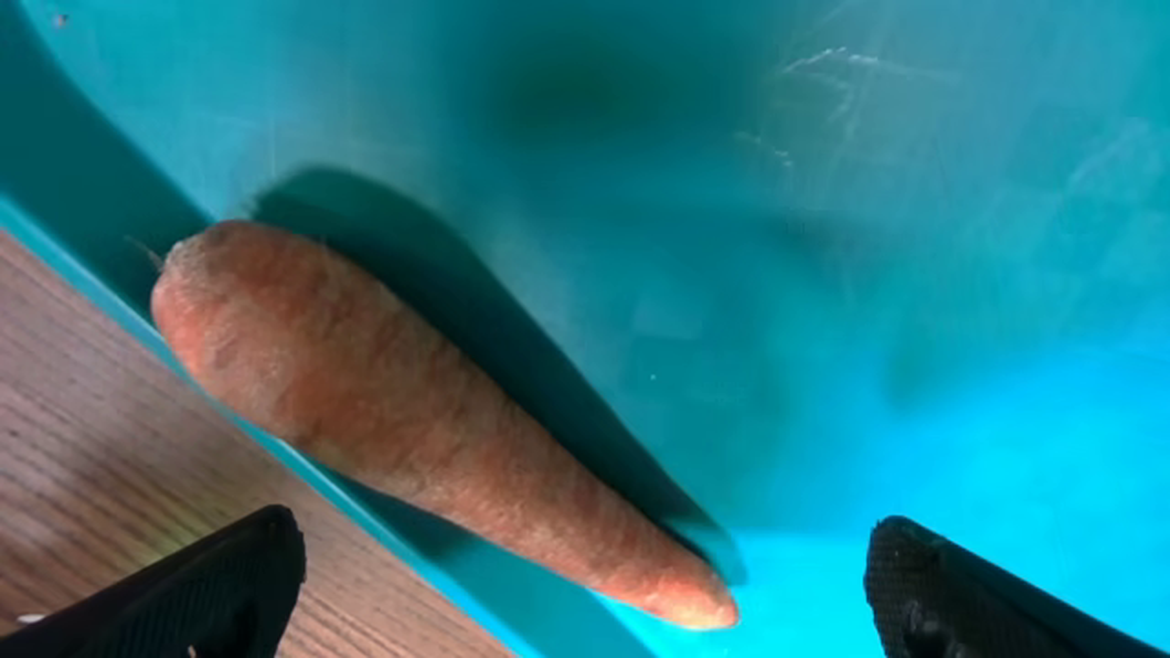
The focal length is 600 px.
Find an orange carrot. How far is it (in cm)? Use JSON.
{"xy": [306, 348], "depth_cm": 8.4}
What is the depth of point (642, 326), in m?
0.11
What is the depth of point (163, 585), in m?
0.07
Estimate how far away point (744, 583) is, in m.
0.15
